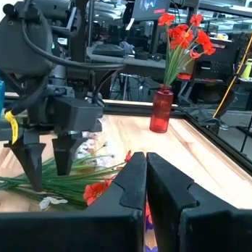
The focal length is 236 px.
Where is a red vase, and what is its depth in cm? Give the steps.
Position in the image: (161, 111)
Endpoints: (156, 133), (166, 86)
Size in pixels = √((166 - 156)² + (133 - 86)²) = 48 px
Physical size ≈ 13.3 cm
Depth = focal length × physical size / size in pixels = 236 × 13.3 / 48 = 65.4 cm
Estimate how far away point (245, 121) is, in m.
3.813
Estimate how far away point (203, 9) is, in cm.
347.5
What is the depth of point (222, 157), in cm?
56.2
